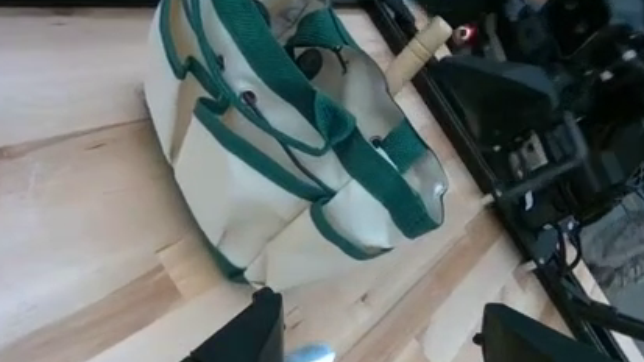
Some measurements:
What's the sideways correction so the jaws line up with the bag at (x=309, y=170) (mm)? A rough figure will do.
36 millimeters to the left.
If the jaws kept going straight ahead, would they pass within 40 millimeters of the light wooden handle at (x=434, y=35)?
No.
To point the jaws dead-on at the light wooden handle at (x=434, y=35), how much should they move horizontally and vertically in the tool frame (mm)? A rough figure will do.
36 millimeters to the right and 68 millimeters up.
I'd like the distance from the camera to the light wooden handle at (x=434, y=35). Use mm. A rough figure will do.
298 millimeters.
